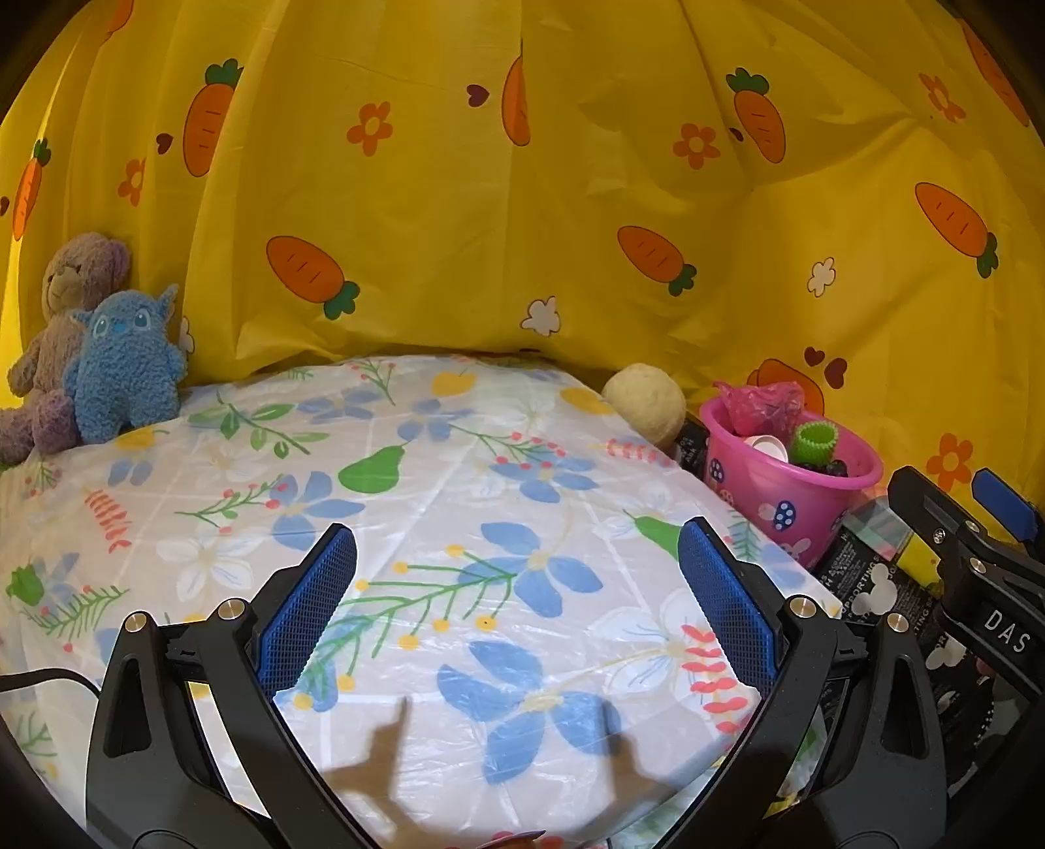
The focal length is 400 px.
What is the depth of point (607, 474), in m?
0.41
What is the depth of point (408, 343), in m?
0.58
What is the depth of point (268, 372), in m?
0.50
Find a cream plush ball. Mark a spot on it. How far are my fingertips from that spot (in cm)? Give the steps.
Where the fingertips would meet: pixel (516, 520), depth ≈ 13.1 cm
Cream plush ball: pixel (647, 399), depth ≈ 57.7 cm
Forward = object depth - fingertip depth = 57.7 - 13.1 = 44.6 cm
Right of the fingertips ≈ 19.6 cm
Down from the fingertips ≈ -6.1 cm
Distance = √(forward² + right² + down²) = √(44.6² + 19.6² + (-6.1)²) = 49.1 cm
